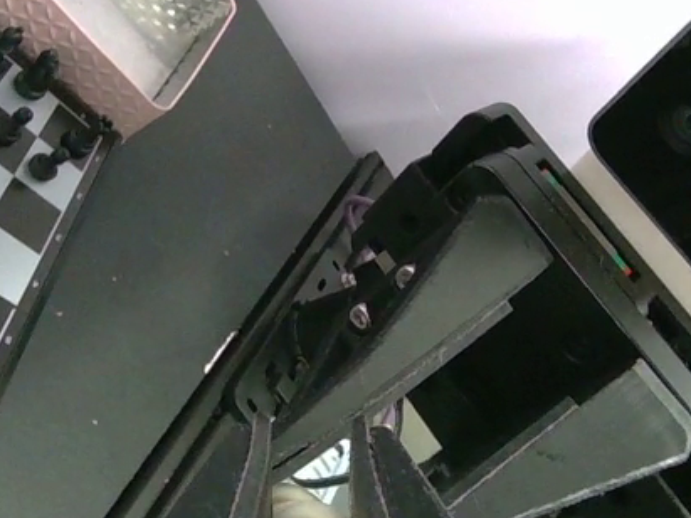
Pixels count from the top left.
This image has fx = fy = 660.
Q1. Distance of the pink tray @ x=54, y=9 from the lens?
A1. 35cm

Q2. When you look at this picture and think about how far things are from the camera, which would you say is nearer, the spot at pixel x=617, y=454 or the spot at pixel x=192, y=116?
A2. the spot at pixel x=617, y=454

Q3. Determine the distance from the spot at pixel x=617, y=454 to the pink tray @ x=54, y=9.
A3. 36cm

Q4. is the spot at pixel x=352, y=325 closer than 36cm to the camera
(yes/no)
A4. yes

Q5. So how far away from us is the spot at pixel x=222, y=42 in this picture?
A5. 57cm

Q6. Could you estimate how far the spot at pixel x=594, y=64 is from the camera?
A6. 64cm

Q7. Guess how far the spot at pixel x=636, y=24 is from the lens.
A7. 61cm

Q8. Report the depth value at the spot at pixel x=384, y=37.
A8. 68cm

